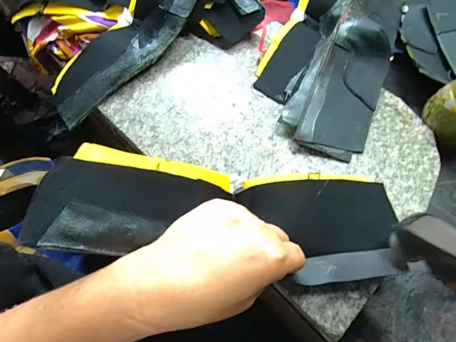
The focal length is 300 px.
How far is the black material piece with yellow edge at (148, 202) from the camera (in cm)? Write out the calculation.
Endpoints: (26, 209), (394, 256)
Real size ≈ 31.6 cm
Apparent size = √((394 - 26)² + (256 - 209)²) = 371 px
Distance from the camera = focal length · real size / apparent size = 300 · 31.6 / 371 = 25.6 cm
